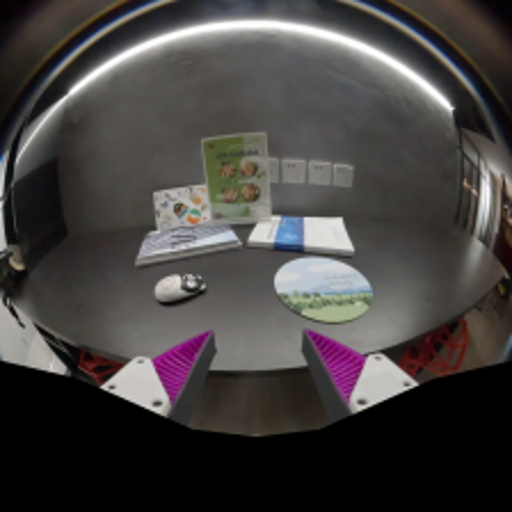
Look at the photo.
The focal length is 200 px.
What's the camera depth reading for the smaller card? Answer in a sentence.
The smaller card appears at a camera distance of 686 mm.
What's the camera depth reading for the green leaflet? Answer in a sentence.
The green leaflet appears at a camera distance of 607 mm.
What's the camera depth reading for the dark table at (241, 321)? Answer in a sentence.
The dark table appears at a camera distance of 322 mm.
What's the camera depth reading for the round mouse mat? Answer in a sentence.
The round mouse mat appears at a camera distance of 396 mm.
